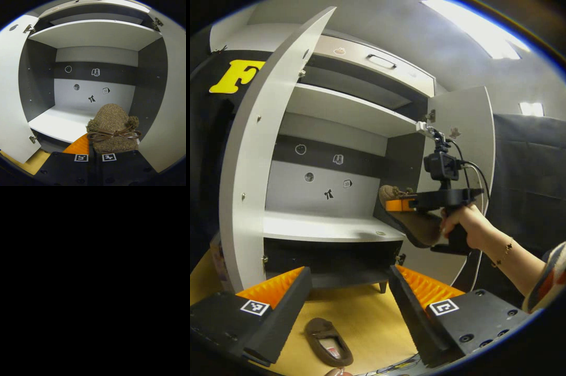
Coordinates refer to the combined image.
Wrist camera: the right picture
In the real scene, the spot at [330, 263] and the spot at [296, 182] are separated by 15.8 inches, point to point.
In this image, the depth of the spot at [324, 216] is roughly 25.2 inches.
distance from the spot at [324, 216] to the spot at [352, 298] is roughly 16.4 inches
